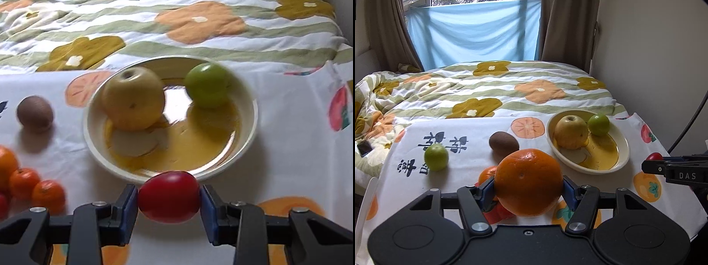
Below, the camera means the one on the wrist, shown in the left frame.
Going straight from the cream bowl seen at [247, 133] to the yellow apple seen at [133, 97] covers 13 centimeters.
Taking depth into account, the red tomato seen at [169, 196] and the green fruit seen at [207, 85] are 21 centimeters apart.
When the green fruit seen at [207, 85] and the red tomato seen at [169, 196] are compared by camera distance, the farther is the green fruit.
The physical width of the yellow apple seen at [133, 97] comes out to 7 centimeters.
